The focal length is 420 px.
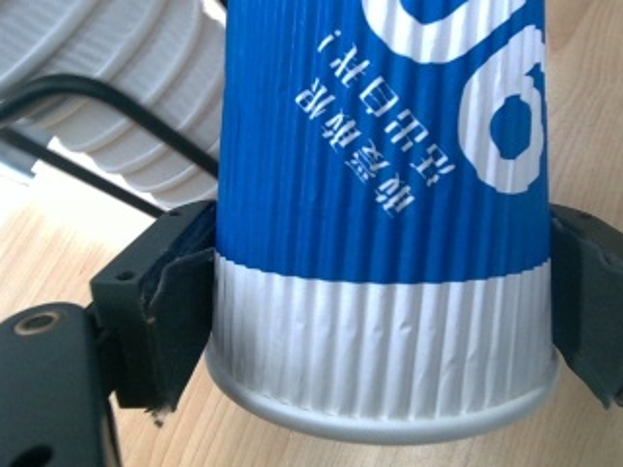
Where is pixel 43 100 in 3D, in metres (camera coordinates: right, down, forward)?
(-0.078, -0.039, 0.130)

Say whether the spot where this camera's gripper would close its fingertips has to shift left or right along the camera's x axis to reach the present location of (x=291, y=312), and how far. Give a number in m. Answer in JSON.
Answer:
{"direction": "left", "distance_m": 0.017}

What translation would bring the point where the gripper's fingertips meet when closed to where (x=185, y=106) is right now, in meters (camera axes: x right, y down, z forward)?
(-0.058, -0.041, 0.047)

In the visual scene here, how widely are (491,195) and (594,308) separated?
31 millimetres

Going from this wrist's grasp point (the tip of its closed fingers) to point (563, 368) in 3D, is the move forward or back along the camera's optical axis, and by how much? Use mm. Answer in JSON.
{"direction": "forward", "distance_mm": 24}

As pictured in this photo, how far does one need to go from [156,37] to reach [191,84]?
18mm

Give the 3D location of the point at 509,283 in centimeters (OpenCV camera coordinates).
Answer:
(3.3, 0.8, 6.7)

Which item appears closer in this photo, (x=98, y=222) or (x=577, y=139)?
(x=577, y=139)

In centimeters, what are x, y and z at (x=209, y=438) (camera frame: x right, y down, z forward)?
(-4.7, 9.6, 20.0)

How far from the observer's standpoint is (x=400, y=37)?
6.0cm

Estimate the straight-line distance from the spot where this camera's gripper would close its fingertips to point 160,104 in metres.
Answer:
0.09

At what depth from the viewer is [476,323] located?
0.07 m

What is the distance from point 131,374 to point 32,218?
1.424ft

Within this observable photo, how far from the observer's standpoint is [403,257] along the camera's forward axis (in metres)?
0.06

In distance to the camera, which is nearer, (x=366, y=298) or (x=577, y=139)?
(x=366, y=298)

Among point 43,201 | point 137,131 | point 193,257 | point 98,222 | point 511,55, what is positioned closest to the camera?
point 511,55

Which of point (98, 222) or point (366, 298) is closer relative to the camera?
point (366, 298)

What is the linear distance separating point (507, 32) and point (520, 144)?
17 mm

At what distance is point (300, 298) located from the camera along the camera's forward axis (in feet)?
0.22

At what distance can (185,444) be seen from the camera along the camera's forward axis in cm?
20.7

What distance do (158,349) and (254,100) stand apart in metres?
0.04

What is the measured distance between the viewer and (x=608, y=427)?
0.12 meters

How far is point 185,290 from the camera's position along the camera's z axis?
82 millimetres

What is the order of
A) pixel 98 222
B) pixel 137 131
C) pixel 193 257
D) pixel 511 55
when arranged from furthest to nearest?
pixel 98 222
pixel 137 131
pixel 193 257
pixel 511 55

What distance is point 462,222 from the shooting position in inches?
2.51

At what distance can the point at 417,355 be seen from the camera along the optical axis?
6.5 cm
